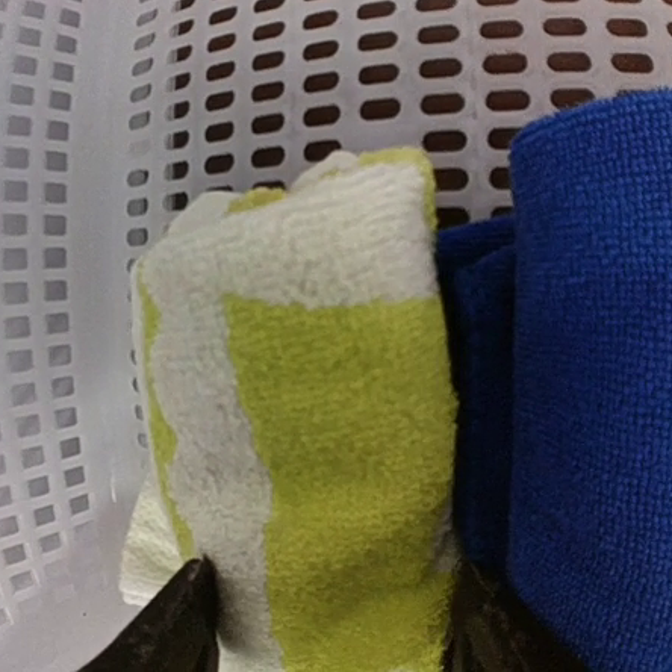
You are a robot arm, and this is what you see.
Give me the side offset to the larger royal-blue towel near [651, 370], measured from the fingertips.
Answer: 0.039 m right
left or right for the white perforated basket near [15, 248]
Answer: left
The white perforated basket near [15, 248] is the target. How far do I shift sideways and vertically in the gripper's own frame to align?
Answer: 0.097 m left; 0.052 m up
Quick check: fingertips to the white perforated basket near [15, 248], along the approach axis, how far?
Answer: about 0.067 m
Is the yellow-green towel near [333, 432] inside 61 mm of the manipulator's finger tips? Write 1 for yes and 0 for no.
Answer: 1
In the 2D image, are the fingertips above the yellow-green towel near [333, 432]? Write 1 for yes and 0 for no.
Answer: 0
